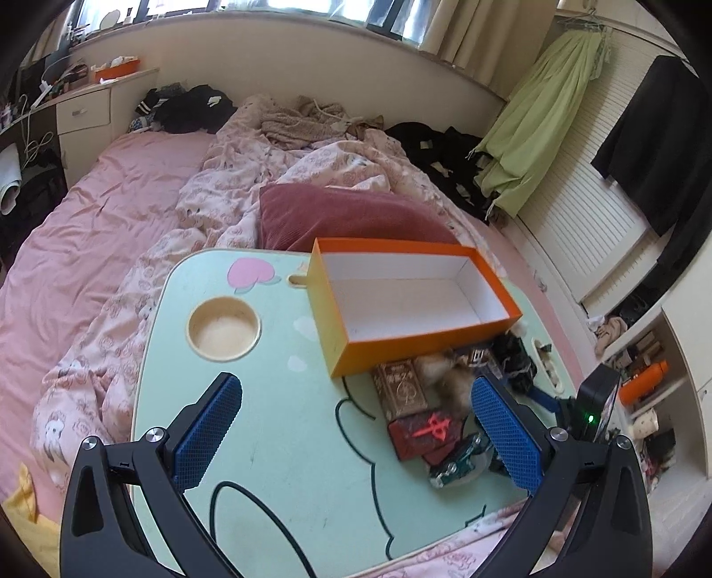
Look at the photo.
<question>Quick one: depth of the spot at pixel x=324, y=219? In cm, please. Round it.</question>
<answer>38</answer>
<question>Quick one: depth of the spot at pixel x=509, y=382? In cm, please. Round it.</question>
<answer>30</answer>
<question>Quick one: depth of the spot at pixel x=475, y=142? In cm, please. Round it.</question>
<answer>114</answer>
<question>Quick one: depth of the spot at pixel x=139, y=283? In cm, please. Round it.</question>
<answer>39</answer>
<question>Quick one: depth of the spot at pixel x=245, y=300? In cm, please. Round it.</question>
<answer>29</answer>
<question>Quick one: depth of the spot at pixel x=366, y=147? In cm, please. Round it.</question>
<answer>70</answer>
